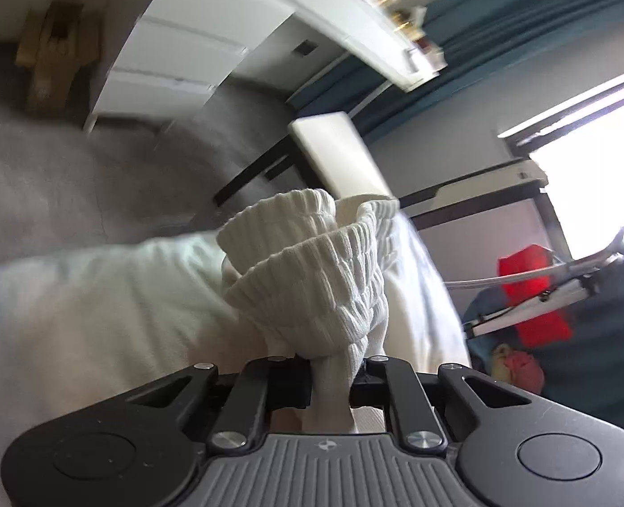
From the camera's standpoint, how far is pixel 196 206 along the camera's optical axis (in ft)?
3.60

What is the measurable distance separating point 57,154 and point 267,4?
728mm

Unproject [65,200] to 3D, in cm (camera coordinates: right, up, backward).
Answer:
(-69.5, 15.2, -75.4)

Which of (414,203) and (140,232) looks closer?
(140,232)

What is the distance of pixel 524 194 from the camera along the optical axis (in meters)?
0.68

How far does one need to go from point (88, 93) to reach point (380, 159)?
140.7 centimetres

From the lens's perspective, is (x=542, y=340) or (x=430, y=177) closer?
(x=542, y=340)

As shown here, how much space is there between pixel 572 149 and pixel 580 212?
0.31m

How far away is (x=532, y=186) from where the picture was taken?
0.67 meters

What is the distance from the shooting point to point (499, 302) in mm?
1063

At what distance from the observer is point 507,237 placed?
4.412ft

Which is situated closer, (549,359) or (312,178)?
(312,178)

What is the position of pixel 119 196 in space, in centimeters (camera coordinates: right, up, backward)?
(-58.7, 17.6, -89.3)

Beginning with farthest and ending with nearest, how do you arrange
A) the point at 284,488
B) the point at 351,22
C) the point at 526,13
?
the point at 526,13 > the point at 351,22 > the point at 284,488

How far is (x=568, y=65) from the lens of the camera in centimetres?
103.6

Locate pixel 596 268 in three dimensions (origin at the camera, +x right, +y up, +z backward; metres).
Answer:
(0.766, -0.034, -0.667)

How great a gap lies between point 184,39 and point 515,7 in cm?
146.9

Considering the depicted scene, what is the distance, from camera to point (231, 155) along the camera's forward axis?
132.0 centimetres

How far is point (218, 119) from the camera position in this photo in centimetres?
133.3

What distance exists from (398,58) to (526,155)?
0.79 metres

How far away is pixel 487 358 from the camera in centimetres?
116.2

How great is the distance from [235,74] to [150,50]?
0.86 metres

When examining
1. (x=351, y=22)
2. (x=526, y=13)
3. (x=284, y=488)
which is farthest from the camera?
(x=526, y=13)
